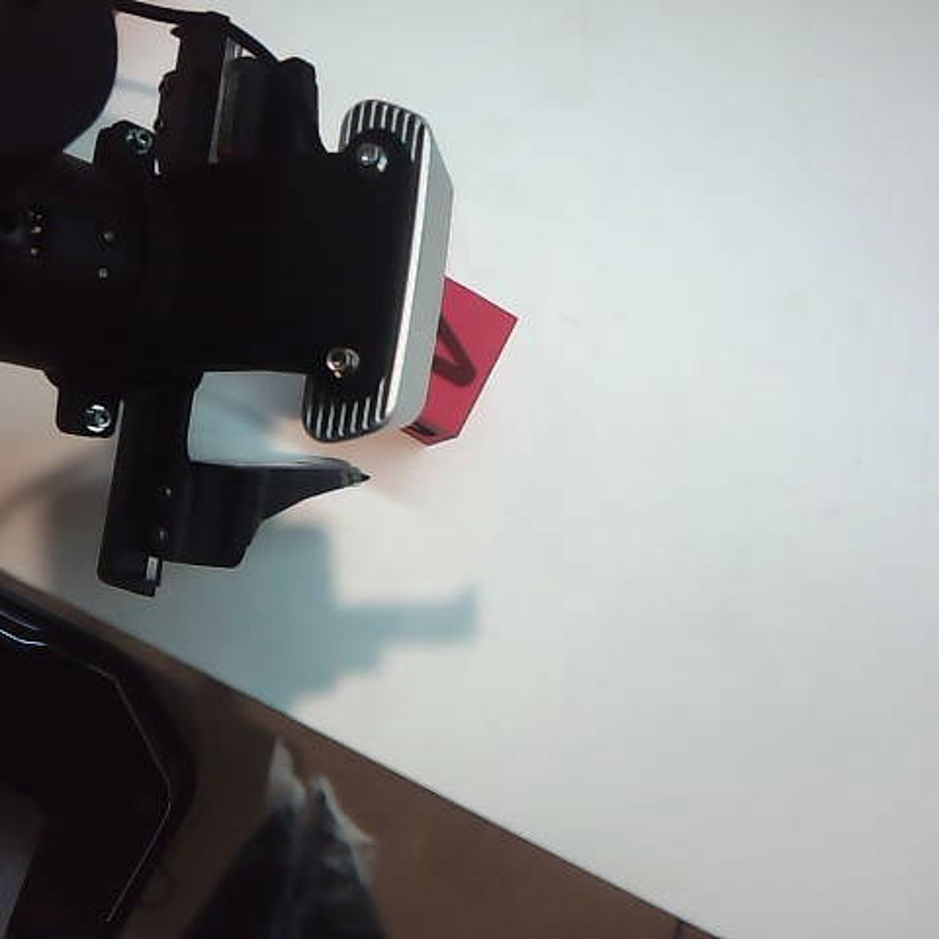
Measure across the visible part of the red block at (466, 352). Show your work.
Real size: about 5.4 cm
Edges: (441, 441), (482, 296)
Size in pixels = sqrt((482 - 441)^2 + (441 - 296)^2) = 151 px
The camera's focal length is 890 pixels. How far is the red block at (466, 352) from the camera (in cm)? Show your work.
Distance = focal length * real size / size in pixels = 890 * 5.4 / 151 = 31.8 cm
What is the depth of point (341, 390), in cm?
19.6
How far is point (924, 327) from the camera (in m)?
0.411
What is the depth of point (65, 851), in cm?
96.3
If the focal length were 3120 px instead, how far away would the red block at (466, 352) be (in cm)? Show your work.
Distance = focal length * real size / size in pixels = 3120 * 5.4 / 151 = 111.6 cm
